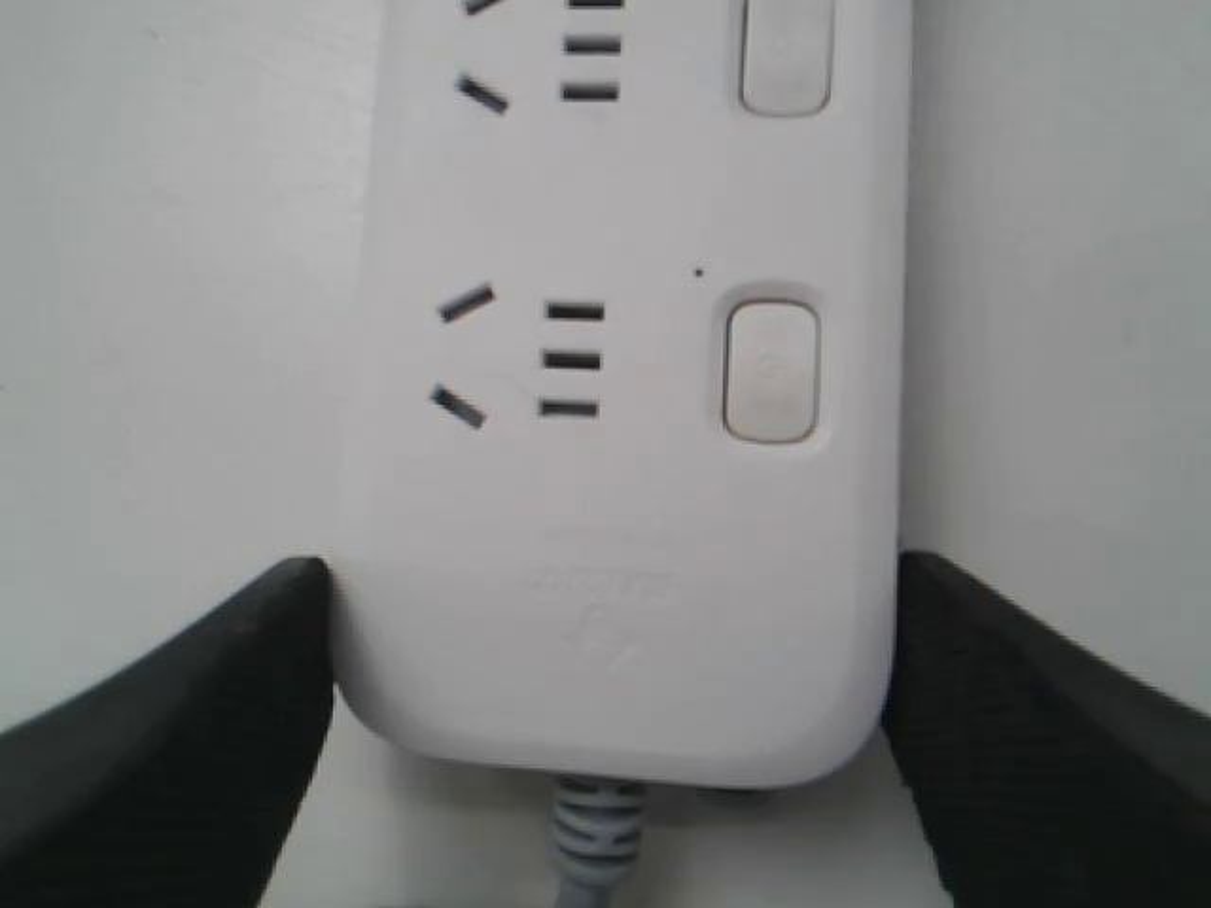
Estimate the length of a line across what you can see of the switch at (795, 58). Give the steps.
True size ≈ 1.1 cm
Endpoints: (744, 58), (831, 58)
Size in pixels = 831 − 744 = 87 px
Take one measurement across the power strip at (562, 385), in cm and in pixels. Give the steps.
True size ≈ 6.8 cm
Endpoints: (356, 379), (897, 396)
Size in pixels = √((897 − 356)² + (396 − 379)²) = 541 px
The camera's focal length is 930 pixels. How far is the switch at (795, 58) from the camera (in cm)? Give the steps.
Distance from the camera = focal length × true size ÷ size in pixels = 930 × 1.1 ÷ 87 = 11.8 cm
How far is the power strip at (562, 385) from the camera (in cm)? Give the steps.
Distance from the camera = focal length × true size ÷ size in pixels = 930 × 6.8 ÷ 541 = 11.7 cm
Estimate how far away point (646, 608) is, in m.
0.110
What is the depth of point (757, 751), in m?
0.106
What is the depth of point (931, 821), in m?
0.092
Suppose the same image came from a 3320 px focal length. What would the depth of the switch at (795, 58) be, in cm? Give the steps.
Distance from the camera = focal length × true size ÷ size in pixels = 3320 × 1.1 ÷ 87 = 42.0 cm
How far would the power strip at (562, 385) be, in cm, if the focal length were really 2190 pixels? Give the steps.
Distance from the camera = focal length × true size ÷ size in pixels = 2190 × 6.8 ÷ 541 = 27.5 cm
